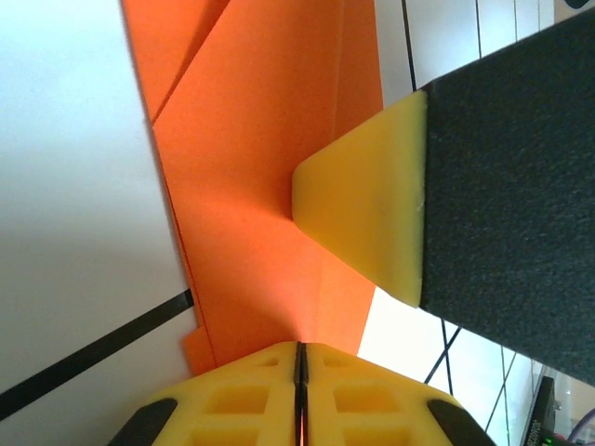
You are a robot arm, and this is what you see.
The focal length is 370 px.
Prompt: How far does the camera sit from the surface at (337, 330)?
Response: 12.0cm

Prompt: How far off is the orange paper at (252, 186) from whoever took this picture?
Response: 9.1cm

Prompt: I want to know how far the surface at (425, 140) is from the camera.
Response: 6.1cm

